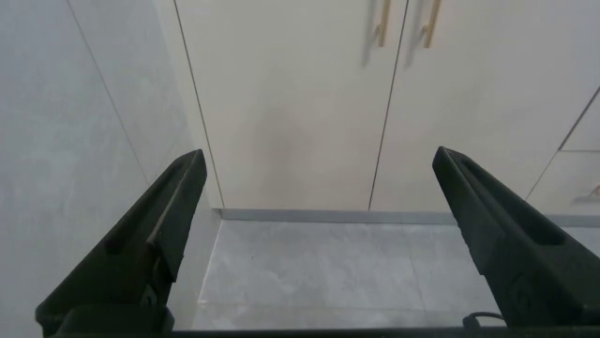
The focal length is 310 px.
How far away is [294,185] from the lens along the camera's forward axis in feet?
2.591

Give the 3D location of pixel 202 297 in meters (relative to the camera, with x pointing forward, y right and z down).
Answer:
(0.774, -0.246, 0.319)

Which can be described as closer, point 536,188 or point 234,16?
point 234,16

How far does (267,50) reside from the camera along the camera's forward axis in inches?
22.56

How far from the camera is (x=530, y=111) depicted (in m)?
0.638

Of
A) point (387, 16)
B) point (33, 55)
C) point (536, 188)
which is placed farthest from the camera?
point (536, 188)

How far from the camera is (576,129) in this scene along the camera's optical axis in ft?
2.170

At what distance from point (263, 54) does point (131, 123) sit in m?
0.268

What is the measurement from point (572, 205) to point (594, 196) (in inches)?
1.95

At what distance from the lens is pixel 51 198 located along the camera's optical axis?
38.8 cm

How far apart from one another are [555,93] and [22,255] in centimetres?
91.5

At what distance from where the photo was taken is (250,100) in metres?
0.640

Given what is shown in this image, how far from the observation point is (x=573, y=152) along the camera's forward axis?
2.298 feet

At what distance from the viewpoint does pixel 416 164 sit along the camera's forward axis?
0.736m

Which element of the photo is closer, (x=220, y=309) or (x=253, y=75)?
(x=253, y=75)

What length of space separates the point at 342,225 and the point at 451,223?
13.36 inches

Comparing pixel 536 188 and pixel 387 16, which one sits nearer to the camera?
pixel 387 16

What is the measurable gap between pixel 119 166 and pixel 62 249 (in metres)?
0.155

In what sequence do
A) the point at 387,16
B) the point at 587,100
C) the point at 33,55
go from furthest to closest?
the point at 587,100 > the point at 387,16 > the point at 33,55

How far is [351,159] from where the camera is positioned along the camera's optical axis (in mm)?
730

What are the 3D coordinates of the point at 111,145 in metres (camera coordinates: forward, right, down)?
(0.486, -0.300, -0.041)

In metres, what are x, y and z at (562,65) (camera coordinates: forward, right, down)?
(0.576, 0.506, -0.203)

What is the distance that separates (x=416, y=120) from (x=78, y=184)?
2.055 feet
